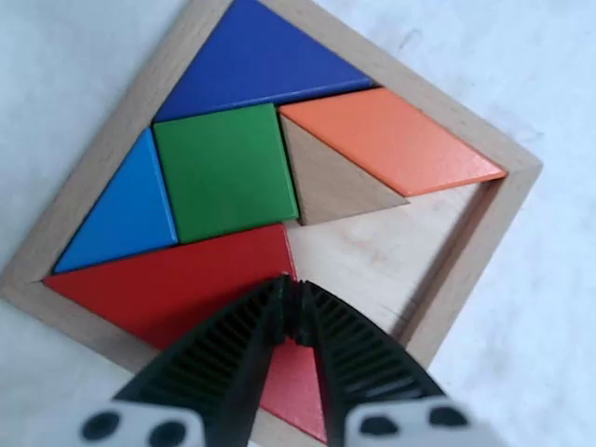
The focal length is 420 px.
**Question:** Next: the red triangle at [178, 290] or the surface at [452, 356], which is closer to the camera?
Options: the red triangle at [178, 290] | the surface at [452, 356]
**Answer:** the red triangle at [178, 290]

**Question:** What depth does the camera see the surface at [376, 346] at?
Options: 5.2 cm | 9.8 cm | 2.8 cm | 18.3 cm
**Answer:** 9.8 cm

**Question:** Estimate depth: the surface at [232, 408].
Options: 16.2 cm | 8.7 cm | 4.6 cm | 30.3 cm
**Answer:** 8.7 cm

